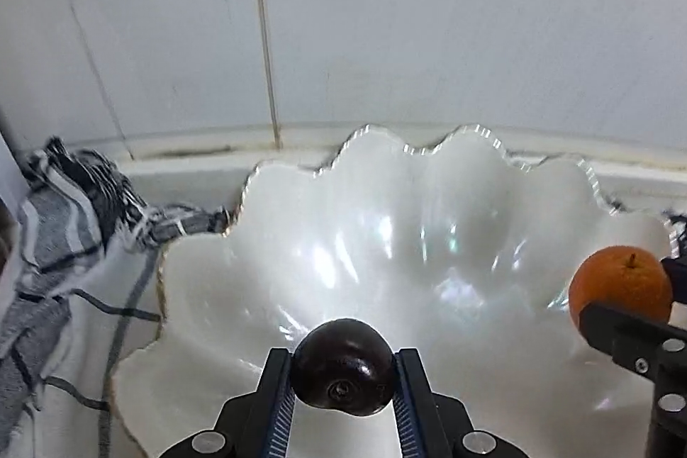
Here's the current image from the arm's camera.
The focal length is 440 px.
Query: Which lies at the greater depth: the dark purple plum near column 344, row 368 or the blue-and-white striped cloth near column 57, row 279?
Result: the blue-and-white striped cloth
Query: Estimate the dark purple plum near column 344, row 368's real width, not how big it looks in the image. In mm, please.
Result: 27 mm
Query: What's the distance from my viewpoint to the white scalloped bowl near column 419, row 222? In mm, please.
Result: 244 mm
